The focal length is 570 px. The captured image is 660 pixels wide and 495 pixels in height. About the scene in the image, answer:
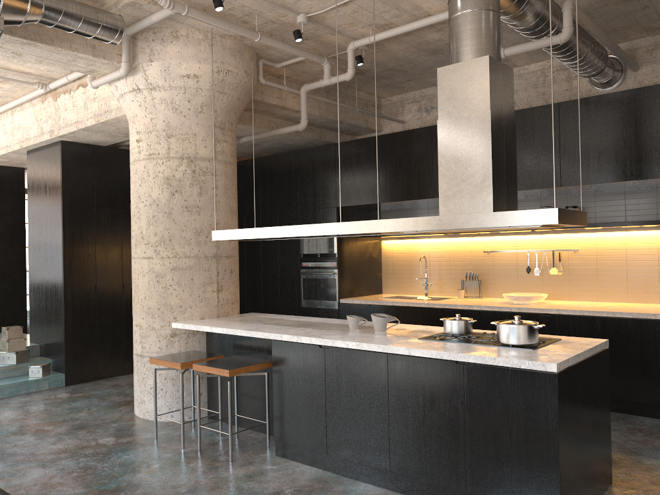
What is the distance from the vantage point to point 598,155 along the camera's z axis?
17.9ft

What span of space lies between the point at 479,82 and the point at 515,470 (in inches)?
91.7

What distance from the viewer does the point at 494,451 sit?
326cm

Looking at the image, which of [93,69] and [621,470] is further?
[93,69]

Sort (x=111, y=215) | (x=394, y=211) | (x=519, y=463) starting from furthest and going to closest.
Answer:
(x=394, y=211) > (x=111, y=215) > (x=519, y=463)

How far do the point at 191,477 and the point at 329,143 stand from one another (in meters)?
5.40

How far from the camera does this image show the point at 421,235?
773cm

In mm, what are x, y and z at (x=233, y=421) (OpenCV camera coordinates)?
(-885, 1596, 5251)

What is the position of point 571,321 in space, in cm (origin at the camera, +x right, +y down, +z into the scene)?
(238, 73, 564)

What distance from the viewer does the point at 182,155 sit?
545 cm

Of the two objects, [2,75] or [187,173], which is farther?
[2,75]

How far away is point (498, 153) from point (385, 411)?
1.82m

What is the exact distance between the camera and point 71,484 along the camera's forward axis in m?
3.96

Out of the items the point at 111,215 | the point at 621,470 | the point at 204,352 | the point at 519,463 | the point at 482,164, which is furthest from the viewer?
the point at 111,215

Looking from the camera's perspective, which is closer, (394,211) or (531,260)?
(531,260)

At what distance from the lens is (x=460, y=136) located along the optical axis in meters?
3.70

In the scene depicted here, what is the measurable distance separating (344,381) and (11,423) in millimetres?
3553

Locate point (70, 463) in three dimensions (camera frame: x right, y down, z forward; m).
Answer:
(-1.98, 1.65, 4.36)

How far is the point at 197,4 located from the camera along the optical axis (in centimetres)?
508

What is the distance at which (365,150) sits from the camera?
23.8 ft

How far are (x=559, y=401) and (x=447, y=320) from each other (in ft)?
3.72

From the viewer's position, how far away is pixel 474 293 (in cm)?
726

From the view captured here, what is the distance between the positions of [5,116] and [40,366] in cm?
347
